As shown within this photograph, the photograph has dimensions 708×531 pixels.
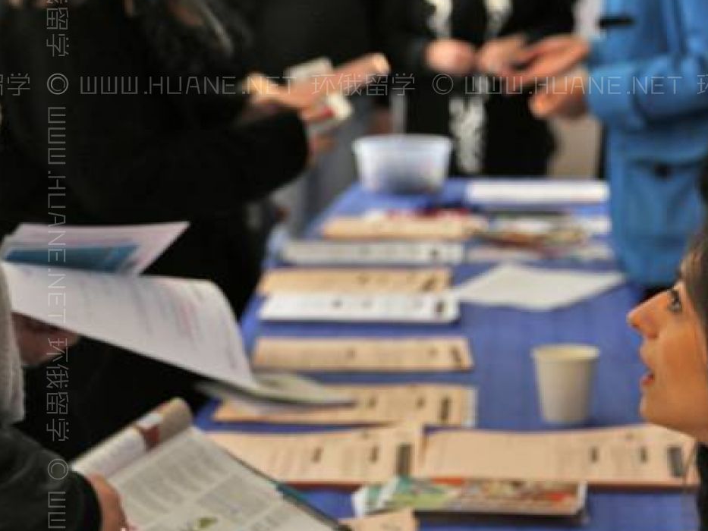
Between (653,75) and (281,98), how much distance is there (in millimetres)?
635

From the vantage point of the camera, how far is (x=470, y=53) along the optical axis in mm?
4042

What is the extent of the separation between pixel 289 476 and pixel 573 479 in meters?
0.31

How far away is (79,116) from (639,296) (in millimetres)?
1096

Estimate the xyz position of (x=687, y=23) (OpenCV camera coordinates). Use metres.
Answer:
(0.55, -0.40, 2.52)

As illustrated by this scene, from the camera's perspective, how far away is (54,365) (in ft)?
6.22

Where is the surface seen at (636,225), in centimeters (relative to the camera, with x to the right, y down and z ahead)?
(48, -7, 262)

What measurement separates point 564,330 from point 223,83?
2.19 ft

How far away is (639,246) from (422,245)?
0.51m

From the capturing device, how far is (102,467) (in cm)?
139

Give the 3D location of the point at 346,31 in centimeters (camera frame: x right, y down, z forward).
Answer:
(-2, -75, 476)

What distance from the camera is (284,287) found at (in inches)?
103

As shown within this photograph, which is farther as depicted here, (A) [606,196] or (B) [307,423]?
(A) [606,196]

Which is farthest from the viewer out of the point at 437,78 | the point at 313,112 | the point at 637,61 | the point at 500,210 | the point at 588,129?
the point at 588,129

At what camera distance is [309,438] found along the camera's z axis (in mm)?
1822

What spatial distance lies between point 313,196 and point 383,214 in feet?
5.55

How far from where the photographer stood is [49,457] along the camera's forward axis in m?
1.08

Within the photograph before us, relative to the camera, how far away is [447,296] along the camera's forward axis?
2.54 meters

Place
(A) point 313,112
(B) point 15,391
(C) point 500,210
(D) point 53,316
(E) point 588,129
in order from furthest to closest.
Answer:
(E) point 588,129
(C) point 500,210
(A) point 313,112
(D) point 53,316
(B) point 15,391

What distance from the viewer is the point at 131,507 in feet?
4.53

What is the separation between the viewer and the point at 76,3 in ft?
6.12

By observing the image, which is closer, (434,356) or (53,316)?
(53,316)

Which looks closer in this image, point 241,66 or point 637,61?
point 241,66
